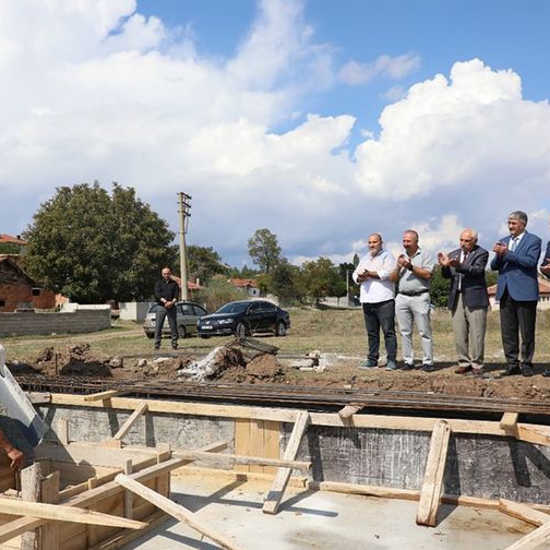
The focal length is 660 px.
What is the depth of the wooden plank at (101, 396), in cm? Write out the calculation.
Opposite edges: (84, 400), (119, 392)
Actual span ~ 32.7 cm
Span in pixels = sqrt((119 - 84)**2 + (400 - 392)**2) = 36 px
Distance from the camera = focal length * actual span / span in pixels = 660 * 32.7 / 36 = 599.5 cm
